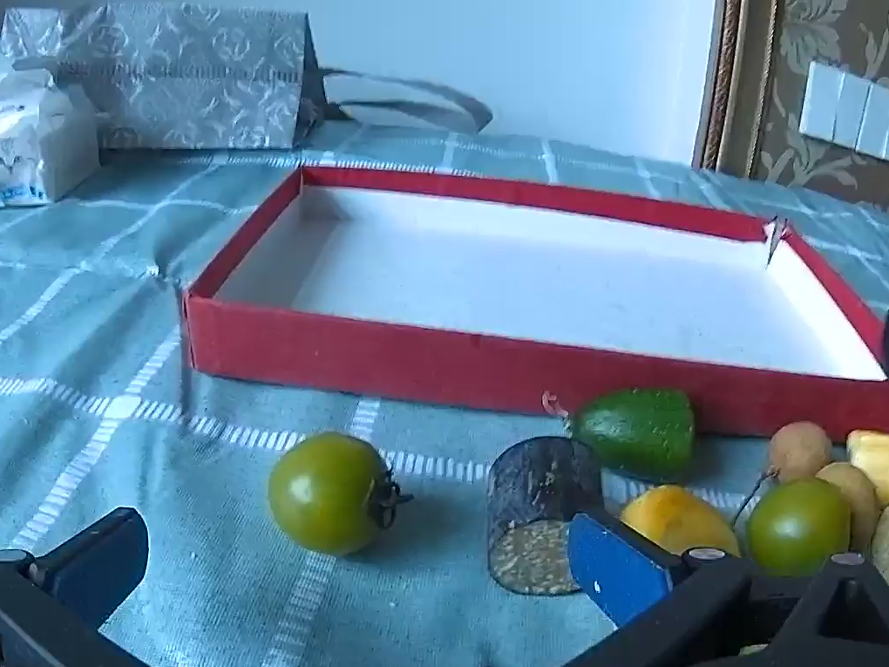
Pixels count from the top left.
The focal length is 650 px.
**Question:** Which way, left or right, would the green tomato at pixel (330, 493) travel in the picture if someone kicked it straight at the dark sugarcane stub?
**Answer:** Right.

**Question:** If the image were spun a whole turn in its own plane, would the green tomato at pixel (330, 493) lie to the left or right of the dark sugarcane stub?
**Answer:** Left.

